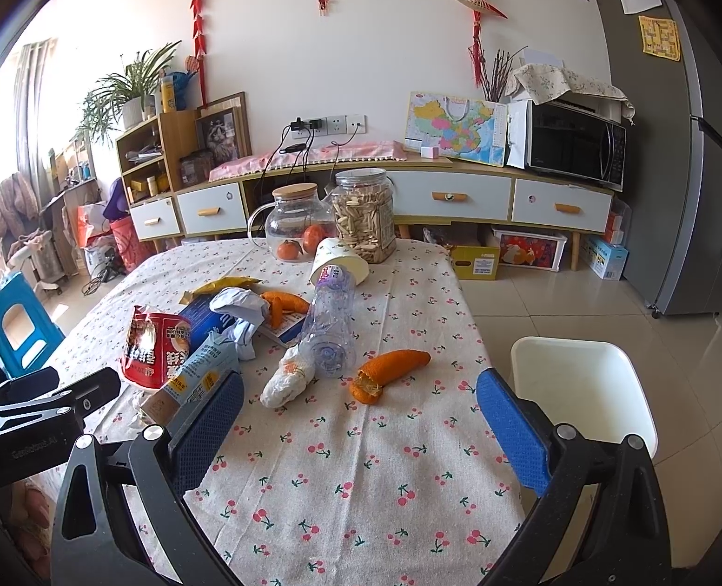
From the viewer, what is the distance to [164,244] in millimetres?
1300

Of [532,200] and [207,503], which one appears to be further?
[532,200]

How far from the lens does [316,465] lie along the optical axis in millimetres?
196

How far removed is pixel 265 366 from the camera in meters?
0.30

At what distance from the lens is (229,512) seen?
15.5cm

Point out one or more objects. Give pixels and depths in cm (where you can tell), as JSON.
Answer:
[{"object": "orange peel", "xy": [385, 369], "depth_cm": 26.0}, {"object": "clear plastic bottle", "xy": [329, 324]}, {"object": "white bin", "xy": [580, 399], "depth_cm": 37.7}, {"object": "wadded tissue", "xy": [288, 383], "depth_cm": 24.1}]

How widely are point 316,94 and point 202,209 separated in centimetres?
71.1

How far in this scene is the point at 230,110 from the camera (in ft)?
3.52

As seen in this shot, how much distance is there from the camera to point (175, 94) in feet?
3.04

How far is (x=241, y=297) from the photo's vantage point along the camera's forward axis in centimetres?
29.1

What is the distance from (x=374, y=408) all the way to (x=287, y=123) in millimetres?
1288

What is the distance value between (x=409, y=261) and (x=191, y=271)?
0.43 m

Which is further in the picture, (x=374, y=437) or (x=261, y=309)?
(x=261, y=309)

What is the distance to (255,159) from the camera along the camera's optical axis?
1.03 metres

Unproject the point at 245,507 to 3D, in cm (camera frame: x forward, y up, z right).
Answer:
(16.1, -16.5, -8.9)

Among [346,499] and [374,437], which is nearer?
[346,499]

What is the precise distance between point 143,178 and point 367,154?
1184 millimetres

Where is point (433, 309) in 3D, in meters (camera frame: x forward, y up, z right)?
(0.371, -0.022, 0.095)
